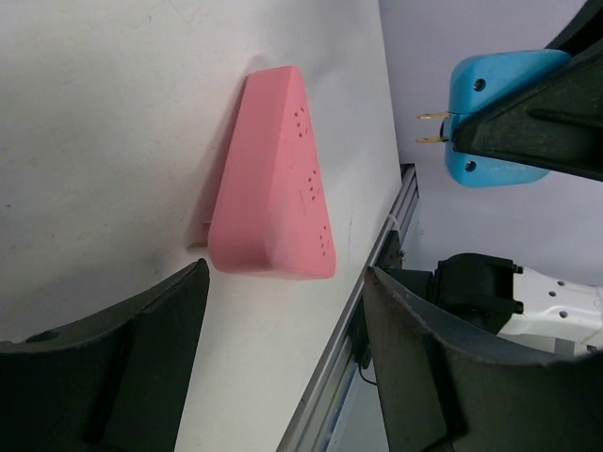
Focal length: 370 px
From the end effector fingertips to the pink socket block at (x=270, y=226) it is 3.4cm.
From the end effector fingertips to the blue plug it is 13.2cm.
